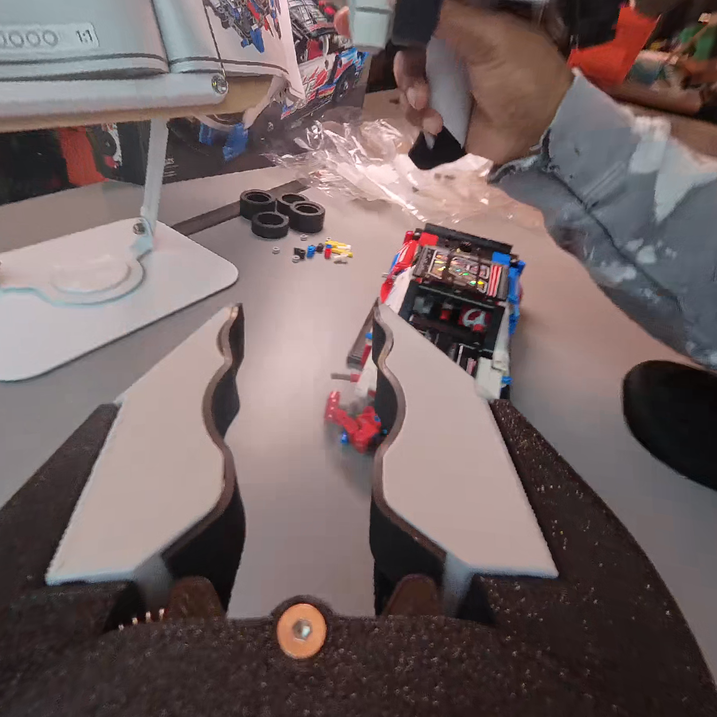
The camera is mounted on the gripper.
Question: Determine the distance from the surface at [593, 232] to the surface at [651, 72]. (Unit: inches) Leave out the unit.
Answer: 123.2

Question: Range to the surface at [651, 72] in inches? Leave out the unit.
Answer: 102.3

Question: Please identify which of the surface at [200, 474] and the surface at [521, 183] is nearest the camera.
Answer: surface at [200, 474]

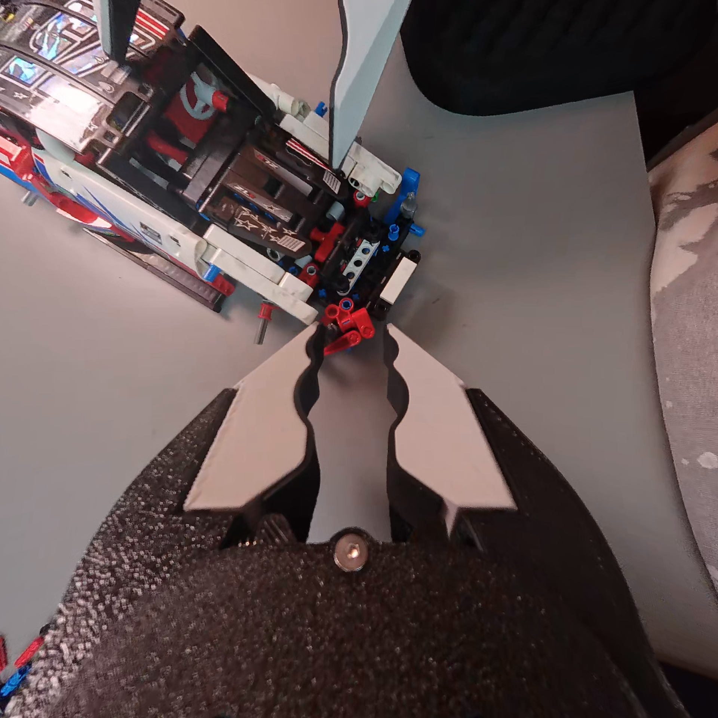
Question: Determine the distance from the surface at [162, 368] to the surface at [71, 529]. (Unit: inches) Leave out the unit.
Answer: 4.0

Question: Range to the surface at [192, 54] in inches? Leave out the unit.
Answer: 5.1

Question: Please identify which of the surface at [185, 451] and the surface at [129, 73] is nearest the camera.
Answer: surface at [185, 451]

